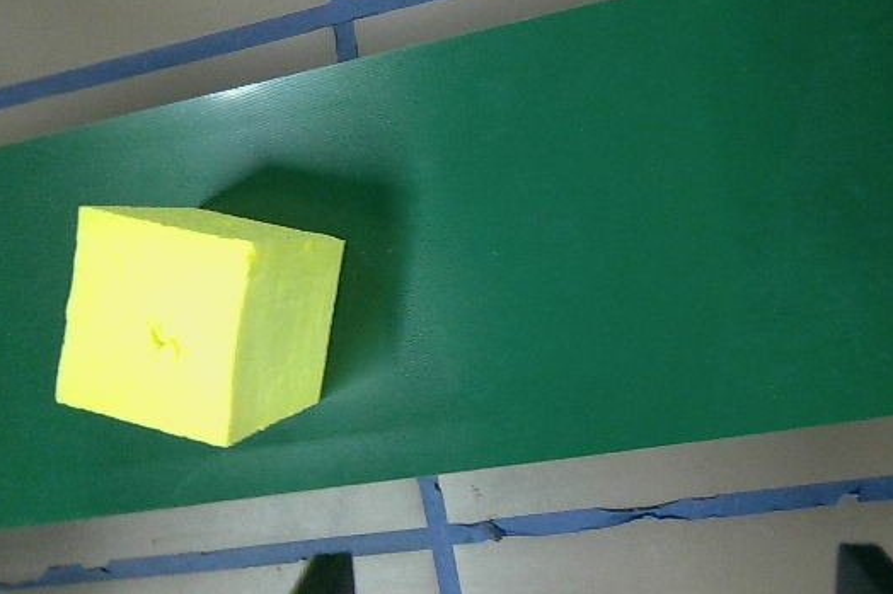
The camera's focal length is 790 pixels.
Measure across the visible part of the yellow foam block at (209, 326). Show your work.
Physical size ≈ 8.1 cm
Edges: (69, 304), (326, 346)
Size in pixels = √((326 − 69)² + (346 − 304)²) = 260 px
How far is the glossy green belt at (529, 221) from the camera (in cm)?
27.0
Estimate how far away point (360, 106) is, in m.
0.279
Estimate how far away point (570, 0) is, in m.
0.332
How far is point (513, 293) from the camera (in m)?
0.274
